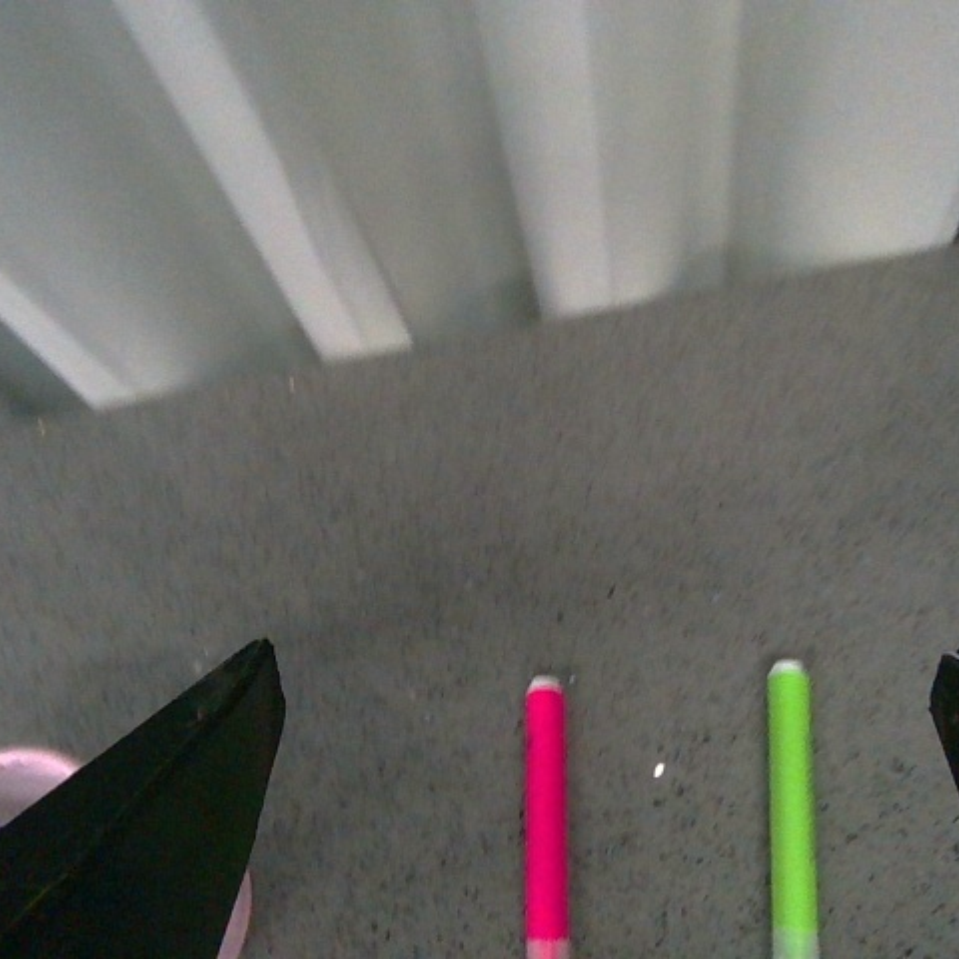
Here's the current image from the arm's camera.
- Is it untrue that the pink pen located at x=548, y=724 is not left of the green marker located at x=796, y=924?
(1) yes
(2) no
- 1
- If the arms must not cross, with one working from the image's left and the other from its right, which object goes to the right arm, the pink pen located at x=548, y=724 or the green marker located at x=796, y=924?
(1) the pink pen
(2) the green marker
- 2
